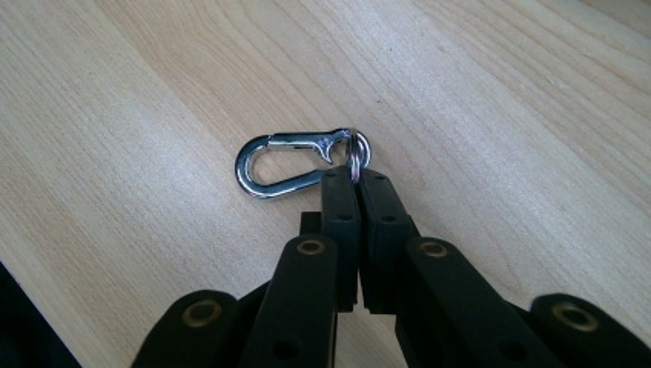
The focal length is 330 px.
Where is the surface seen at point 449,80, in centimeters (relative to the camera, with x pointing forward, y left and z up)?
(12.4, -4.6, 3.8)

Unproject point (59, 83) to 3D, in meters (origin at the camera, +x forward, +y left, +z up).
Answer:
(0.132, 0.106, 0.040)

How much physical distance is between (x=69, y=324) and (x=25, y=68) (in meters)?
0.102

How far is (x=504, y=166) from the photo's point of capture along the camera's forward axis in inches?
4.70

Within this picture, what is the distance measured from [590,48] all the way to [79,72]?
0.642ft

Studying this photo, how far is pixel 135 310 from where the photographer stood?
4.73 inches

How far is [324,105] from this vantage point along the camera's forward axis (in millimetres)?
125

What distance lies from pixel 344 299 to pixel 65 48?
0.147 metres

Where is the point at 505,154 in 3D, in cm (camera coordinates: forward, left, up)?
(12.0, -6.5, 1.1)

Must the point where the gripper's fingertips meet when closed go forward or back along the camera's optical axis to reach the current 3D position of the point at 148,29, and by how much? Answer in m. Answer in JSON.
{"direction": "forward", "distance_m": 0.020}

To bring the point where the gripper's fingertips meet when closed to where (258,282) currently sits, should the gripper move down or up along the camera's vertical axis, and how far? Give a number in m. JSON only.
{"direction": "down", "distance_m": 0.029}

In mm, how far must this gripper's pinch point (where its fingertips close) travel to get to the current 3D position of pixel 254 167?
39

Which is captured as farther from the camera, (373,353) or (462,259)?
(373,353)

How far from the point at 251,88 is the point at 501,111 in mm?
93

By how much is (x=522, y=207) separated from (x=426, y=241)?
0.208ft

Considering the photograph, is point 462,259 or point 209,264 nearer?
point 462,259

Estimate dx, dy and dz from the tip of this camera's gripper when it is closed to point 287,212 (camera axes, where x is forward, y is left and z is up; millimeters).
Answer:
(9, 22, -4)

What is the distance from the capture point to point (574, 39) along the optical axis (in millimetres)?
122

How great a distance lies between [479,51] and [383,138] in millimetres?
49

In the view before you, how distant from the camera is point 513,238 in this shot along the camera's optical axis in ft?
0.383

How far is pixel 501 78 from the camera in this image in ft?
0.402

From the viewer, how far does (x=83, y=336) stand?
0.120 m

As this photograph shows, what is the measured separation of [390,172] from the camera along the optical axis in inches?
4.78

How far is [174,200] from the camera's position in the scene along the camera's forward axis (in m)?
0.124
